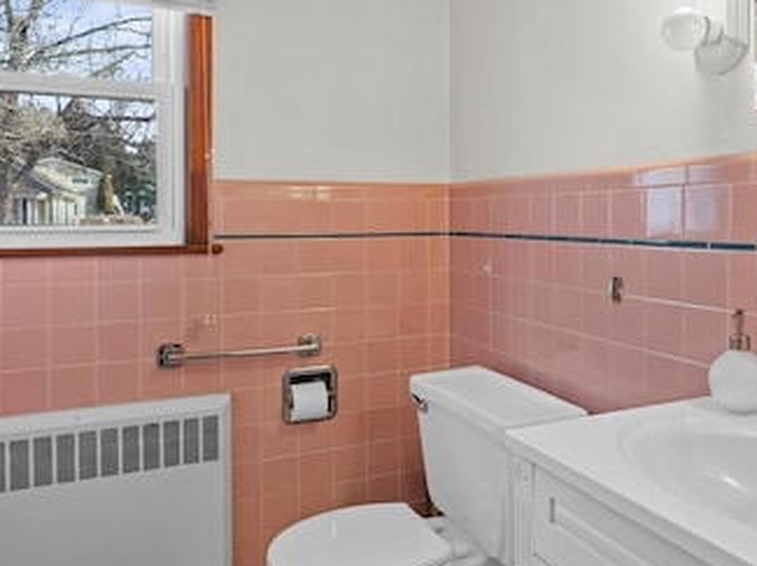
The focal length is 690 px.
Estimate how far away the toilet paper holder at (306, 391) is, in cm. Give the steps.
Edge pixels: (309, 366), (309, 423)
True size ≈ 17.5 cm
Size in pixels = 423 − 366 = 57 px
Depth = focal length × true size ÷ size in pixels = 690 × 17.5 ÷ 57 = 211.8 cm
